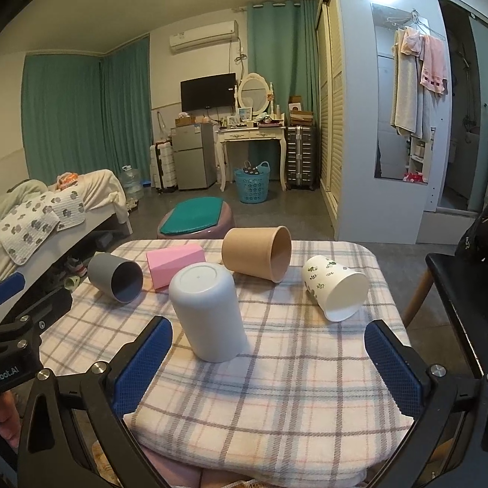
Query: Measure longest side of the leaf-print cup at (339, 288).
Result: Maybe 9.4 cm.
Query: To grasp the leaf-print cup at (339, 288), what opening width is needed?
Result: About 6.2 cm.
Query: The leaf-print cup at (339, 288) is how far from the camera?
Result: 26.2 cm.
